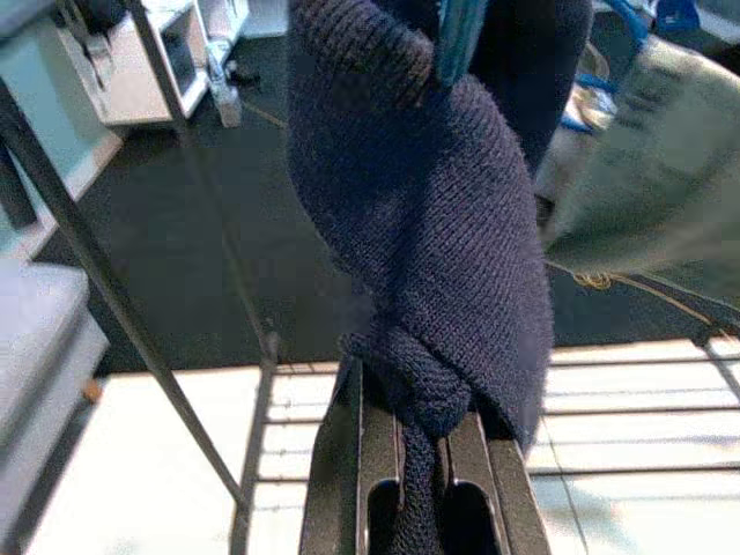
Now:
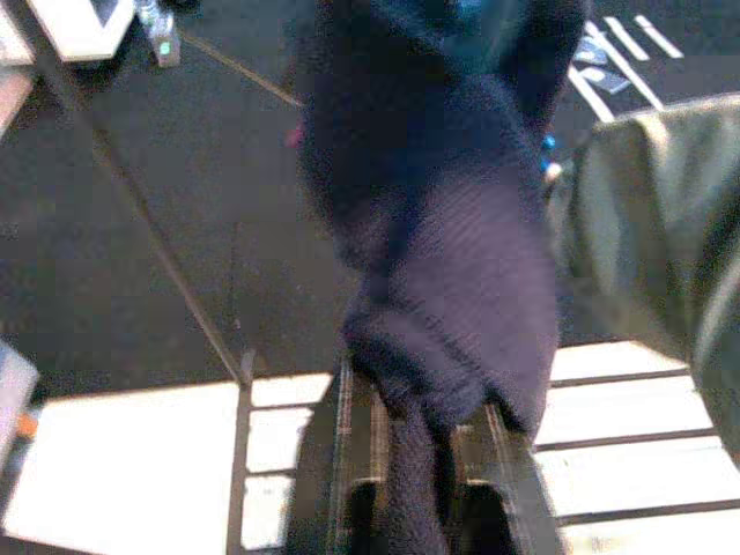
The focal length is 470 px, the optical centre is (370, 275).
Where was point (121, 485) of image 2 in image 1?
[163, 442]
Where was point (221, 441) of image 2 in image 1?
[247, 412]
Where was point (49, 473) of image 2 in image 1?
[107, 428]
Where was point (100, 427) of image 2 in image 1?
[150, 396]
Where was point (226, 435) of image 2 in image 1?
[252, 407]
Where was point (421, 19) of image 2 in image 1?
moved
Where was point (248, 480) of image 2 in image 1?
[267, 444]
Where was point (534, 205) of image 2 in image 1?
on the gripper
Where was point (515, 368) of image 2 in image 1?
on the gripper
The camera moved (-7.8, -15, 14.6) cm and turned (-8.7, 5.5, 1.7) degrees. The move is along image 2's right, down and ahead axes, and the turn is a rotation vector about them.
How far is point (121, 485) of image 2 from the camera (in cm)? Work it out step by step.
Match in image 1: (163, 442)
Lens distortion: small
With the camera's turn undone = (163, 442) rotated by (8.7, -5.5, -1.7) degrees = (121, 378)
Disparity in y = 378 - 485 = -107 px
Pixels from centre = 378 - 275 = 103 px
Depth = (focal length × move down - pixels from centre × move ahead) / disparity = (470 × (-15) - 103 × 14.6) / (-107) = (-7050 - 1503.8) / (-107) = -8553.8 / (-107) = 79.9 cm
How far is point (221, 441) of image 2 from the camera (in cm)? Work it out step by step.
Match in image 1: (247, 412)
Lens distortion: small
With the camera's turn undone = (247, 412) rotated by (8.7, -5.5, -1.7) degrees = (205, 344)
Disparity in y = 344 - 441 = -97 px
Pixels from centre = 344 - 275 = 69 px
Depth = (focal length × move down - pixels from centre × move ahead) / disparity = (470 × (-15) - 69 × 14.6) / (-97) = (-7050 - 1007.4) / (-97) = -8057.4 / (-97) = 83.1 cm
